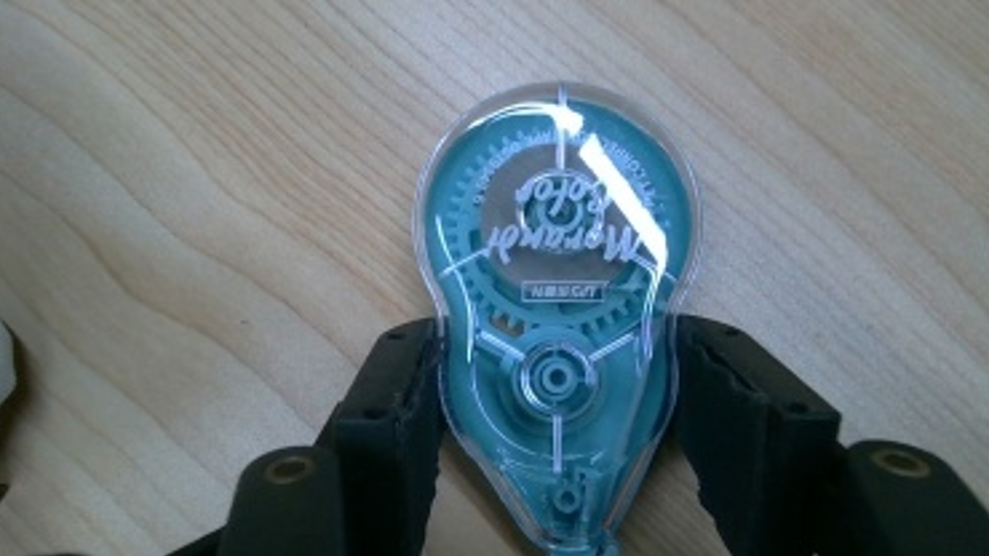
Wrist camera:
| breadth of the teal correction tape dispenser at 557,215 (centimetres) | 3.6 |
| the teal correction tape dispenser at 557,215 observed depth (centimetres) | 9.1 |
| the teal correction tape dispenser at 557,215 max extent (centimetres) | 6.9 |
